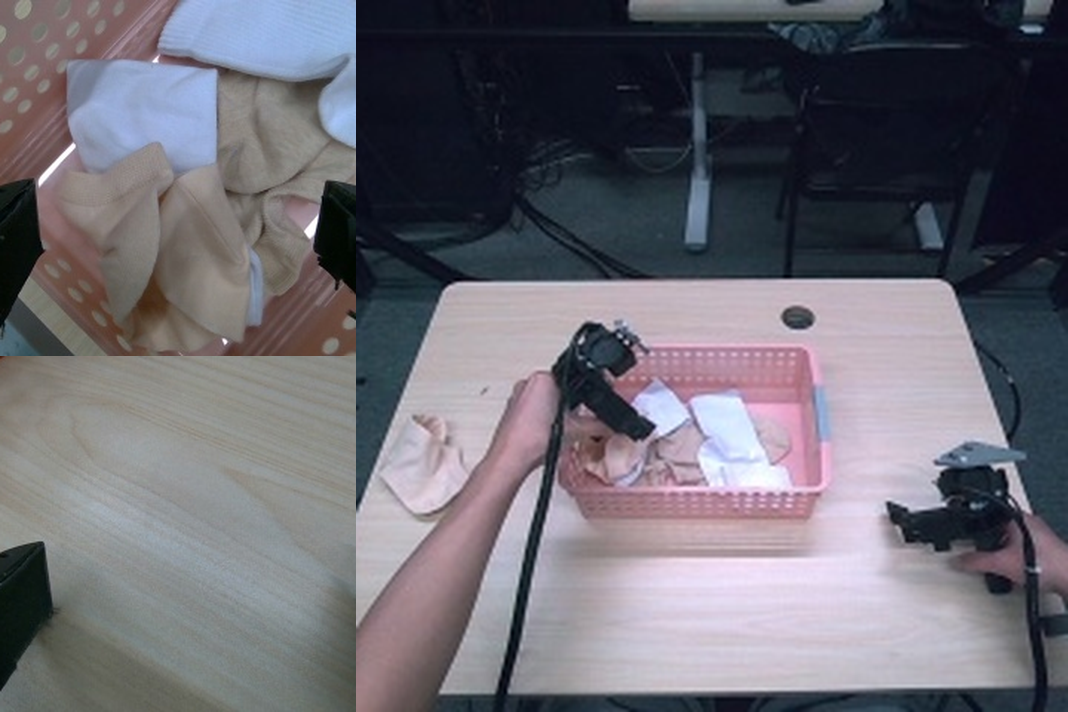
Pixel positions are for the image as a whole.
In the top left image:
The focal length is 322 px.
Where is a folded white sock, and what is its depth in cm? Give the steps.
Position in the image: (146, 112)
Endpoints: (68, 115), (216, 117)
Apparent size = sqrt((216 - 68)**2 + (117 - 115)**2) = 148 px
Actual size ~ 8.0 cm
Distance from the camera = focal length * actual size / apparent size = 322 * 8.0 / 148 = 17.4 cm
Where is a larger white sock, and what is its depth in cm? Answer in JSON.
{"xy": [310, 51], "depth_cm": 16.6}
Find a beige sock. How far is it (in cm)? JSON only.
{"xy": [270, 165], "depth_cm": 16.4}
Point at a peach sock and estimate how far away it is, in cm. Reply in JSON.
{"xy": [183, 260], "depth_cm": 14.1}
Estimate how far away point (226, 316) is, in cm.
14.2
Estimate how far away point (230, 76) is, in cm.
18.0
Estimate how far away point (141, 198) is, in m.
0.13
